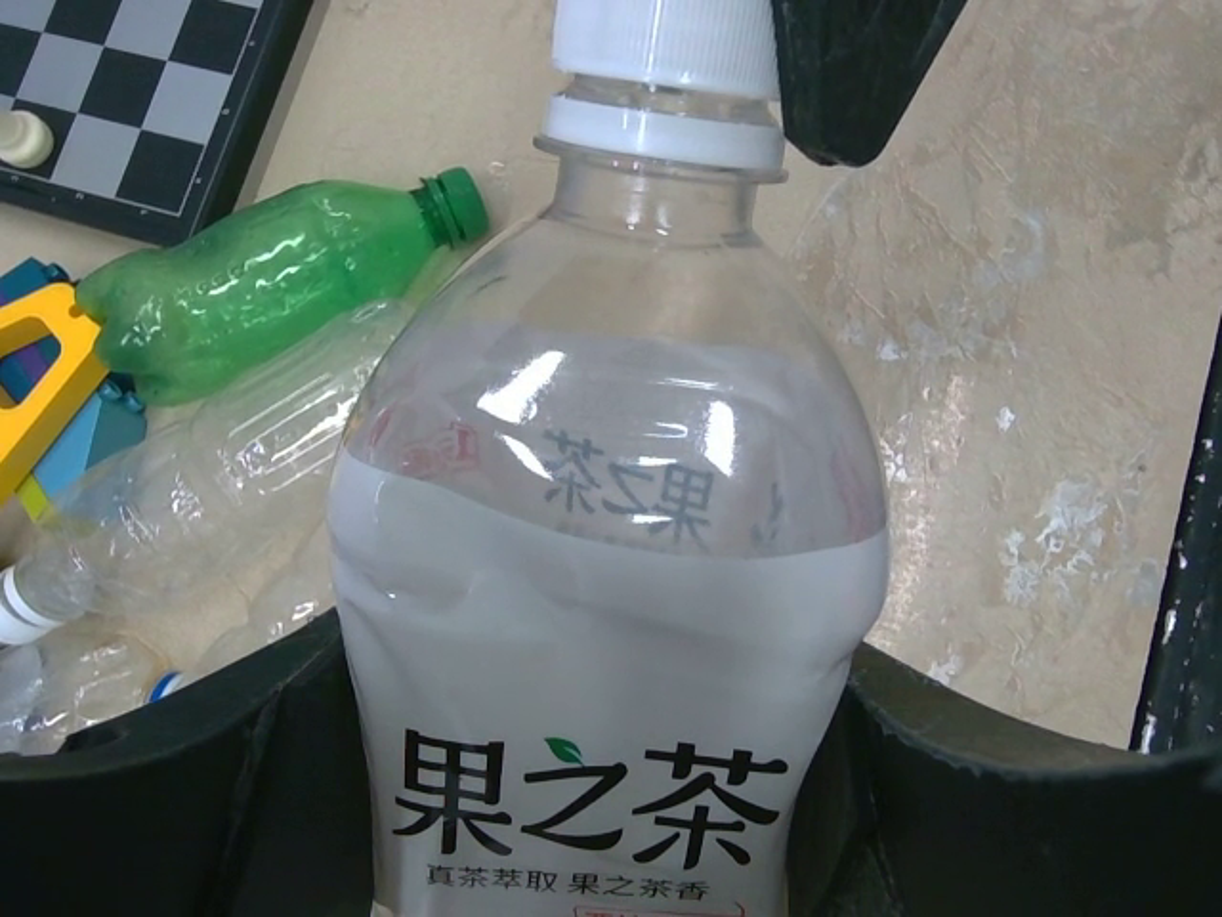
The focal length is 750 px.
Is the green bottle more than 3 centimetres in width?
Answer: yes
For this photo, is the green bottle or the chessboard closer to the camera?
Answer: the green bottle
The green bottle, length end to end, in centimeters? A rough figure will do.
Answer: 16 centimetres
